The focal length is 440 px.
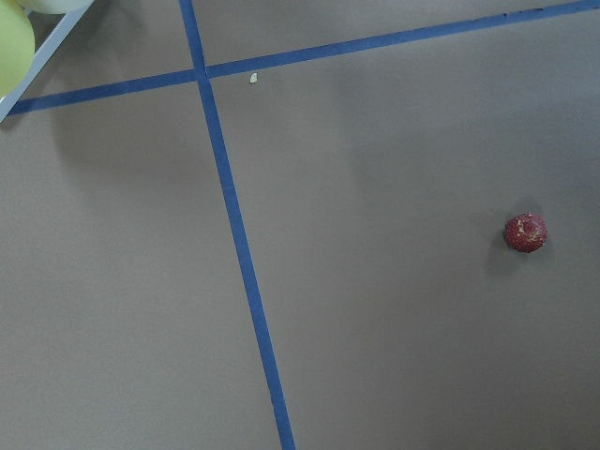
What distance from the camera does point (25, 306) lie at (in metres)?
0.32

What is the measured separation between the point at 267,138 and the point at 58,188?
161 mm

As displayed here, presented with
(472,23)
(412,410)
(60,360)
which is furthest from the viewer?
(472,23)

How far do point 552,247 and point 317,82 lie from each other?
239 millimetres

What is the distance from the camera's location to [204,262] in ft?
1.09

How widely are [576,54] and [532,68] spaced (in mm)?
45

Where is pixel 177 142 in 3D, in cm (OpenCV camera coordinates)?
(-9.5, -6.6, 33.6)

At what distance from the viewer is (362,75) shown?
0.36 metres

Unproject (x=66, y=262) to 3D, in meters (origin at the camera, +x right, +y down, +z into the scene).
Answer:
(-0.172, 0.025, 0.321)

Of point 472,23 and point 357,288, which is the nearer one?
point 357,288

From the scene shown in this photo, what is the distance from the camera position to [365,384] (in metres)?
0.34

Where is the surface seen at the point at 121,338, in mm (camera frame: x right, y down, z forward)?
(-132, 82, 321)

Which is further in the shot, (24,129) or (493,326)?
(493,326)

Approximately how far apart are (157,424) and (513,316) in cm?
29.0

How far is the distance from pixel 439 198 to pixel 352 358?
146 millimetres

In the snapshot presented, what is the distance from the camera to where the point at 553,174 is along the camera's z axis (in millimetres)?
370

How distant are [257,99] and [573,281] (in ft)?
0.99

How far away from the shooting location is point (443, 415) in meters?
0.34

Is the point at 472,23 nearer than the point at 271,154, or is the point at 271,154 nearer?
the point at 271,154

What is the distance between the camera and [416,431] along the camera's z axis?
340mm

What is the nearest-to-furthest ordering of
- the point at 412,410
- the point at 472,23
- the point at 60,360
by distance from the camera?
the point at 60,360 → the point at 412,410 → the point at 472,23

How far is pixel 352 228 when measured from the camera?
1.138ft

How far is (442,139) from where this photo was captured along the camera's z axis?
36.1 cm
